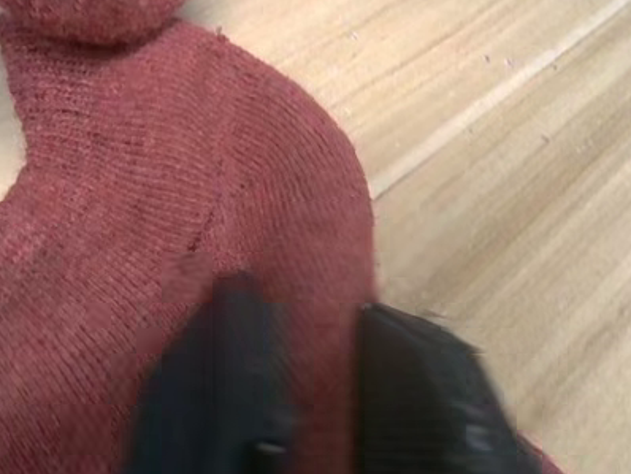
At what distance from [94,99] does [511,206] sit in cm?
9.4

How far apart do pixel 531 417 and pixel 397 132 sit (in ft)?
0.237

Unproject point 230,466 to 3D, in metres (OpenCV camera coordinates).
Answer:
(-0.009, 0.024, 0.063)

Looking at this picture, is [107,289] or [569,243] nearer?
[107,289]

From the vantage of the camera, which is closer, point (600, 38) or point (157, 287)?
point (157, 287)

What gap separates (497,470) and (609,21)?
155 mm

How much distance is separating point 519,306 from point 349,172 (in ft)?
0.158

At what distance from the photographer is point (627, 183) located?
0.154 m

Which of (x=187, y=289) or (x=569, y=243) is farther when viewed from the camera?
(x=569, y=243)

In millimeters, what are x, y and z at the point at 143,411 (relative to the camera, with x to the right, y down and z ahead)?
(-20, 20, 71)

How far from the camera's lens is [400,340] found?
0.297ft

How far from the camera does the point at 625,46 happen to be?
178 mm

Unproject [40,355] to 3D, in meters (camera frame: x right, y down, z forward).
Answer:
(-0.043, 0.018, 0.092)

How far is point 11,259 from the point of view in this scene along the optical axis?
0.100 meters

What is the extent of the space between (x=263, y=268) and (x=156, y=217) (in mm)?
22

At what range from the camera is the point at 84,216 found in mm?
108

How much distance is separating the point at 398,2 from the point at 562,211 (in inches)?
2.94

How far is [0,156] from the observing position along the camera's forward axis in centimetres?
13.0

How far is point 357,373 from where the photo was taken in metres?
0.097

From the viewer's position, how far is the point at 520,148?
0.156 meters

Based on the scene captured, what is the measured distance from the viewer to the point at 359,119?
0.156 m
